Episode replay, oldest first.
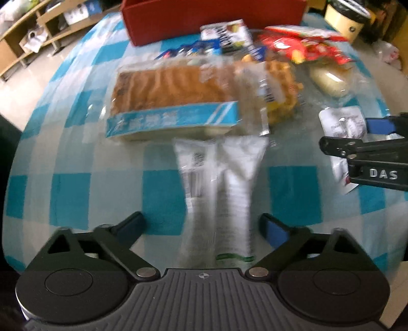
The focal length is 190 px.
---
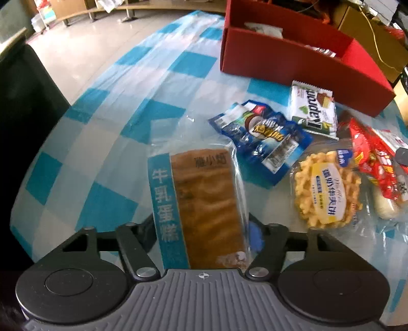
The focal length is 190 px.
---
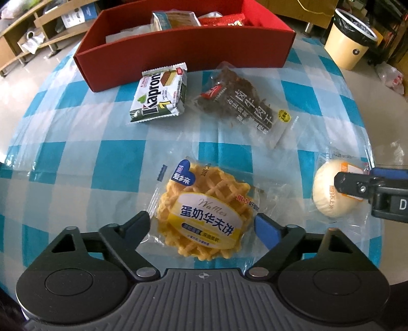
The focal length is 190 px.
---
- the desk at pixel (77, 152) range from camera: 7.3 inches
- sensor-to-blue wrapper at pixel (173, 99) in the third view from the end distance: 5.1 inches
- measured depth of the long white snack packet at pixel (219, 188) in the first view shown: 5.1 inches
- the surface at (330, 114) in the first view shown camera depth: 5.9 inches
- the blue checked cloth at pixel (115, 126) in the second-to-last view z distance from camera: 7.6 inches
